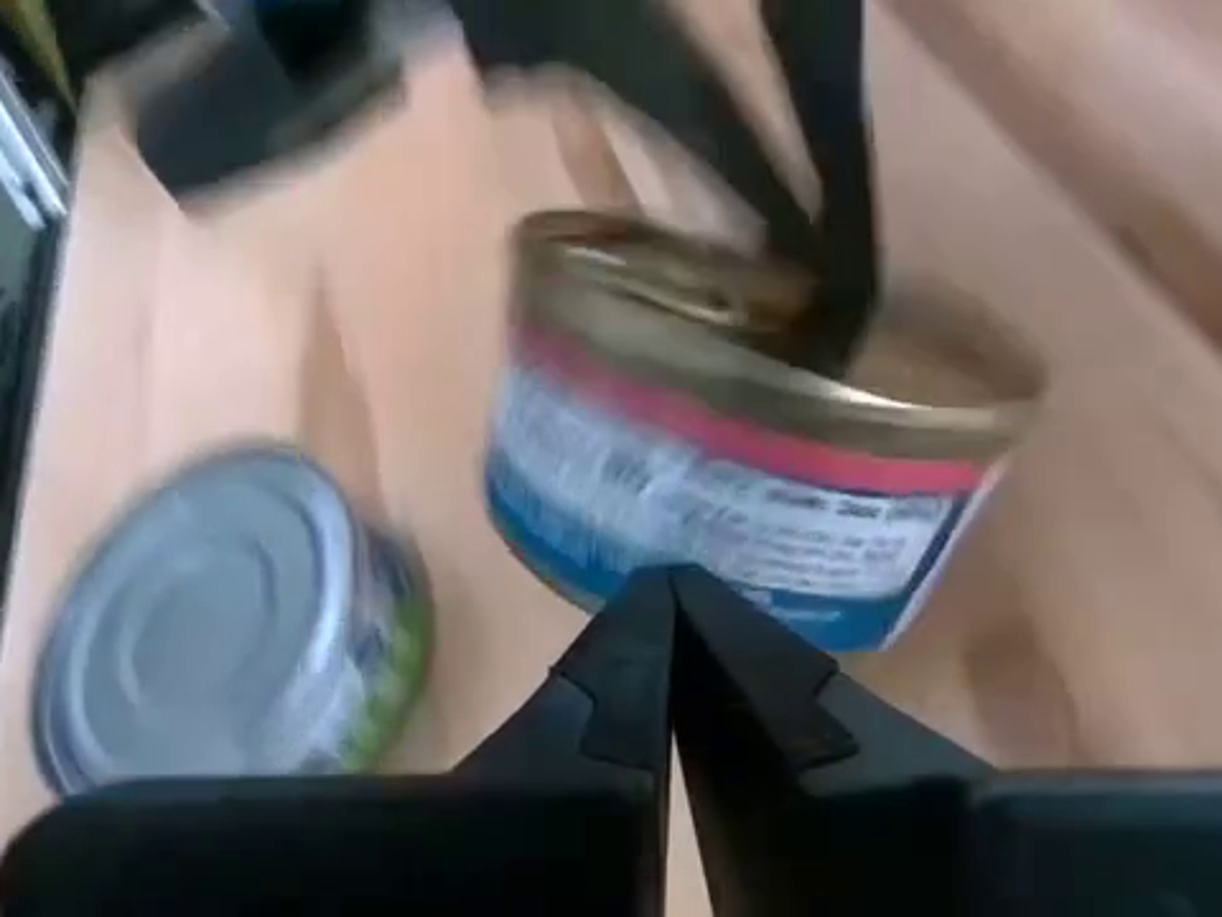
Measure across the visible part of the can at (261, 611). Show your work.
Physical size ~ 8.7 cm
Endpoints: (54, 628), (427, 599)
Apparent size = sqrt((427 - 54)**2 + (628 - 599)**2) = 374 px
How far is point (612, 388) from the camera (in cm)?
12.1
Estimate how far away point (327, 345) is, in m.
0.259
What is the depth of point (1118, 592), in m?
0.147
